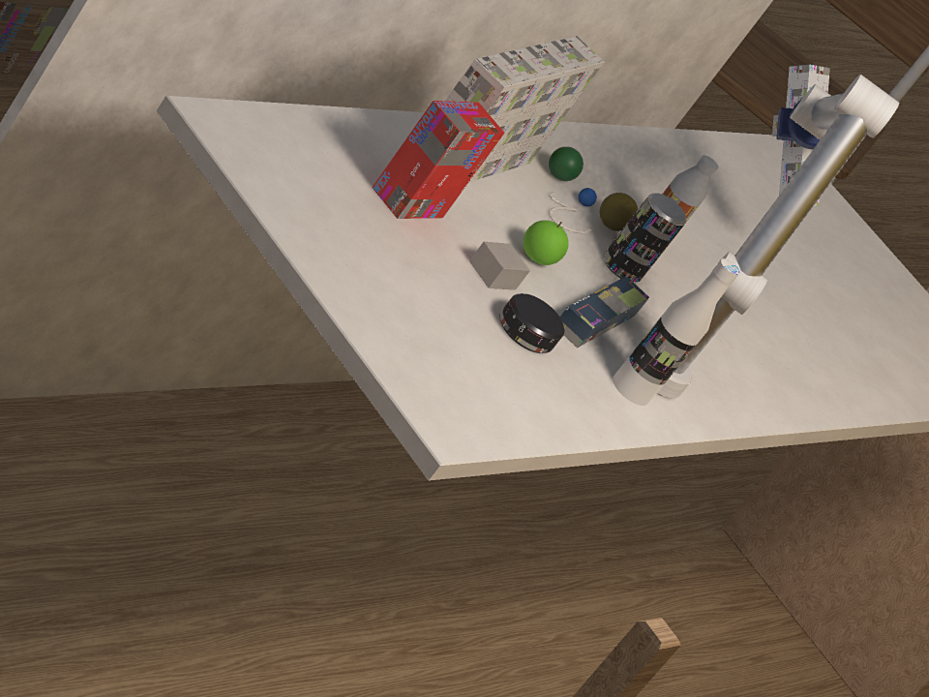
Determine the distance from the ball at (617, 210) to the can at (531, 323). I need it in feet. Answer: Approximately 1.5 feet.
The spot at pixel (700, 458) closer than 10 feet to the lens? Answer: No.
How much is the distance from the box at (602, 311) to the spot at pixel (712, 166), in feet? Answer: Approximately 1.2 feet.
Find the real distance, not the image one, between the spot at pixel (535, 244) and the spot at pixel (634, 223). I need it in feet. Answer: Approximately 0.6 feet.
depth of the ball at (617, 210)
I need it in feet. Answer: Approximately 12.6 feet.
